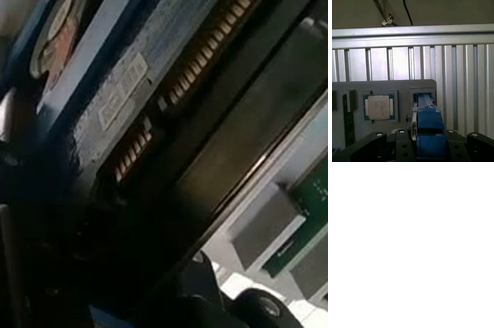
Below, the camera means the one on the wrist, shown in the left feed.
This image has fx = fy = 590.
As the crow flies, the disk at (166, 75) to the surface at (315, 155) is 167 mm.
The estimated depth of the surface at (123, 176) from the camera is 109 mm.
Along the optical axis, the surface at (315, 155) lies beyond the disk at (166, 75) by 156 mm.
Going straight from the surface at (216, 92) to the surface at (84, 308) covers 41 mm.
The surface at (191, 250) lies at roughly 108 mm from the camera.
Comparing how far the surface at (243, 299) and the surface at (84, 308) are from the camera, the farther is the surface at (243, 299).
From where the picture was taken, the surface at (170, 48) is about 106 mm away.
